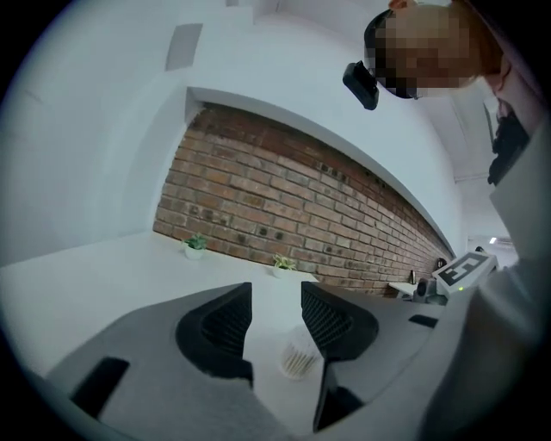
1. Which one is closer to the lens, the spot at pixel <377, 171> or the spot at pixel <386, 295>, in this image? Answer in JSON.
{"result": "spot at pixel <377, 171>"}
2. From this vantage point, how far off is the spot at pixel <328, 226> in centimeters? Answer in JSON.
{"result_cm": 65.5}
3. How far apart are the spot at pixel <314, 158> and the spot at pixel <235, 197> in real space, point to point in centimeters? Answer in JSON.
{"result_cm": 45.3}
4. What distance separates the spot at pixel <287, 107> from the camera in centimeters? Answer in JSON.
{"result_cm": 44.1}
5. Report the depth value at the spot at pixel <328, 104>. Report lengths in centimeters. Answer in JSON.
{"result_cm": 47.8}
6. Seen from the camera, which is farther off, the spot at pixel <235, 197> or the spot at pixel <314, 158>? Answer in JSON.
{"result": "spot at pixel <314, 158>"}
